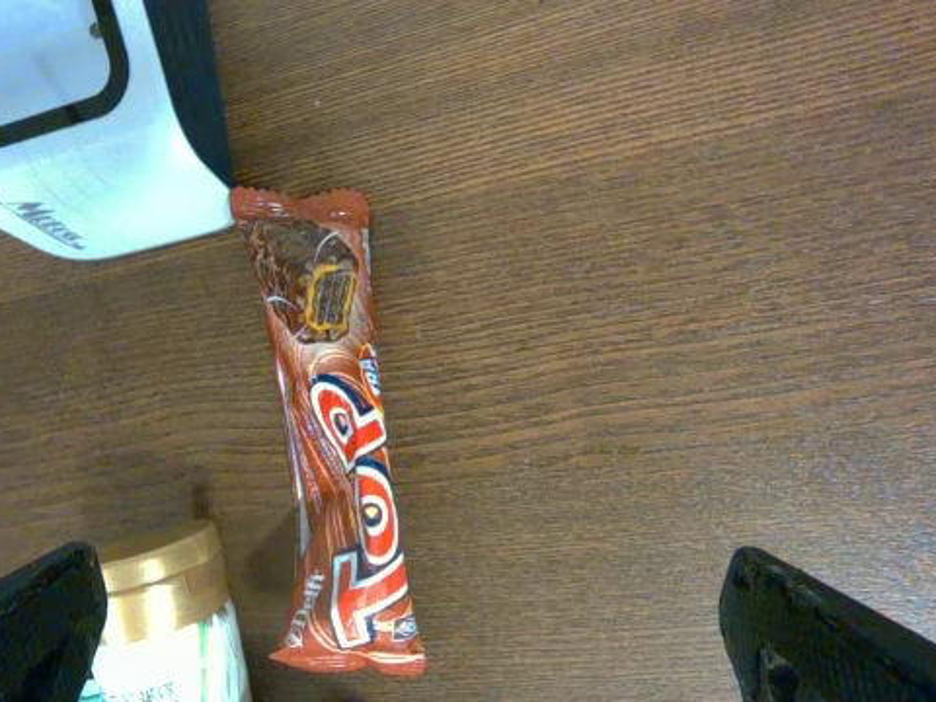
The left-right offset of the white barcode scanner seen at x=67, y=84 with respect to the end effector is 114 millimeters left.
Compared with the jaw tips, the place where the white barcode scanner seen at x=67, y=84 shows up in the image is higher.
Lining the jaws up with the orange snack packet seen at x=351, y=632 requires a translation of 19 millimeters left and 95 millimeters down.
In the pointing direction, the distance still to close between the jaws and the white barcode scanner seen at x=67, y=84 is 152 millimeters.
